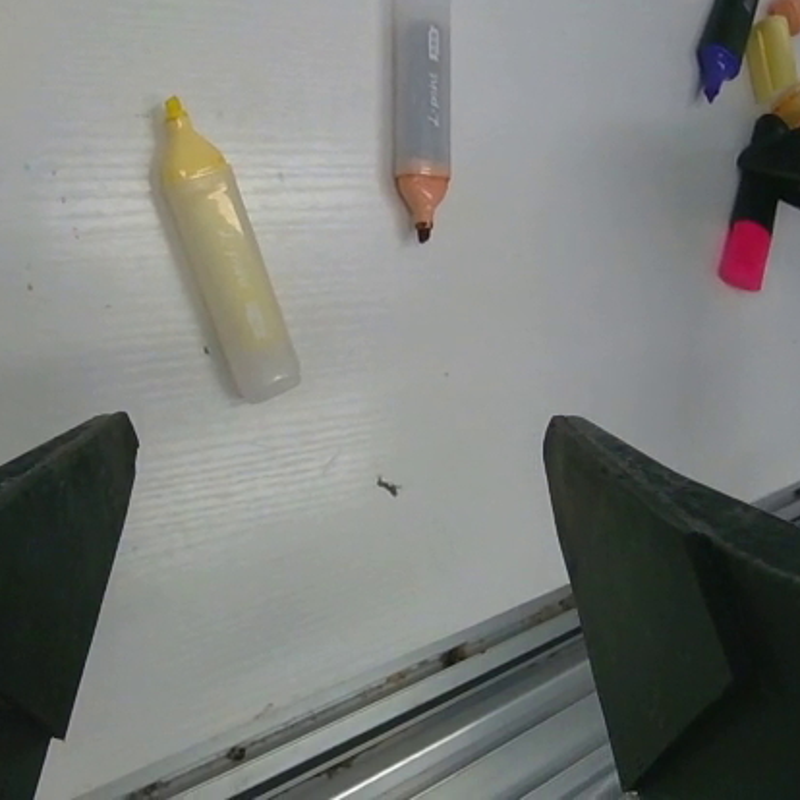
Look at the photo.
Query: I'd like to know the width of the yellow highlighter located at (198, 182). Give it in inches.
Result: 0.9 in
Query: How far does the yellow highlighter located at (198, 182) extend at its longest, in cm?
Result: Estimated 10.1 cm.
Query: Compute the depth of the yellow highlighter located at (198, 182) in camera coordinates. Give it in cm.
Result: Looks like 24.1 cm.
